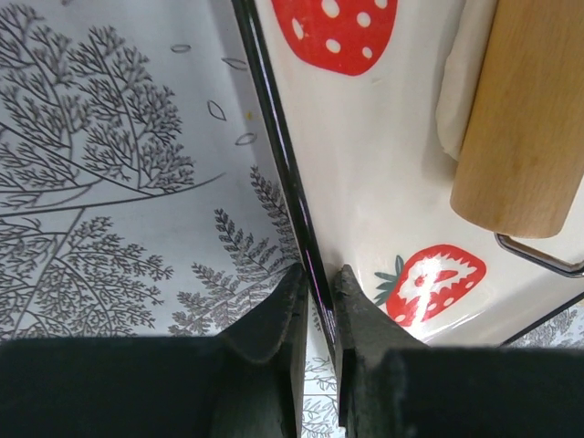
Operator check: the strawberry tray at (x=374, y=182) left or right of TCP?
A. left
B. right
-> B.
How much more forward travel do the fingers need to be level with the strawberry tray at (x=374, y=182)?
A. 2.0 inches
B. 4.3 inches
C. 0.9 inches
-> C.
